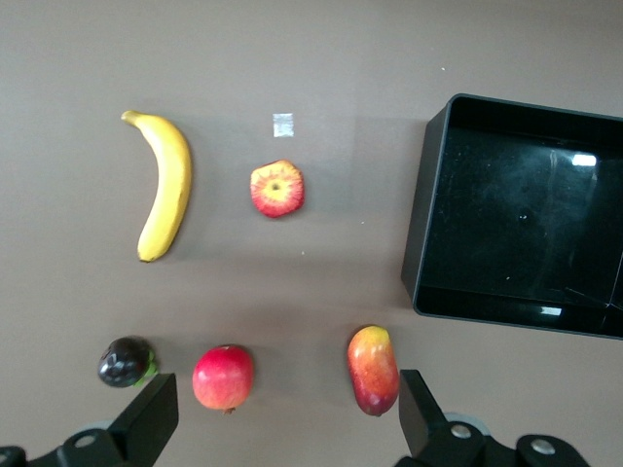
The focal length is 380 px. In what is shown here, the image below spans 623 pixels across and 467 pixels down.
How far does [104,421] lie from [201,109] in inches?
18.08

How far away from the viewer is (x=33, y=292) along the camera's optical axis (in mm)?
508

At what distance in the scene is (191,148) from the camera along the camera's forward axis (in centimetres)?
48.5

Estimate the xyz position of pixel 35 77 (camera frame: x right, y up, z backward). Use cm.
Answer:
(-34.9, 20.1, -46.8)

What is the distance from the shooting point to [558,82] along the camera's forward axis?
0.482 metres

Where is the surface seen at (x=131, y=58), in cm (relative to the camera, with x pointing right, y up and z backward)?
(-22.8, 22.4, -46.8)

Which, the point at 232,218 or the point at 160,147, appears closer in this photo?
the point at 160,147

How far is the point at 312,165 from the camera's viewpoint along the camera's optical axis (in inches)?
19.34

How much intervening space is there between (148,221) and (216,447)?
34.0 cm

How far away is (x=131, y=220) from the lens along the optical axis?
0.497 metres

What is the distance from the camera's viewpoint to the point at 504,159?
0.495 meters

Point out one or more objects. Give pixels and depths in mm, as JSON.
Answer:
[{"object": "small dark fruit", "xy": [124, 362], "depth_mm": 474}]

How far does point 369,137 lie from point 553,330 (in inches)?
12.47

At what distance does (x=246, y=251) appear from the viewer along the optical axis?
0.505 meters

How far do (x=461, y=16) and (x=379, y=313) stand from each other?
1.305ft

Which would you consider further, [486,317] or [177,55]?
[177,55]

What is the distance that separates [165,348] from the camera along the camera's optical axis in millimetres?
522

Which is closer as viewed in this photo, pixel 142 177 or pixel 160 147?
pixel 160 147
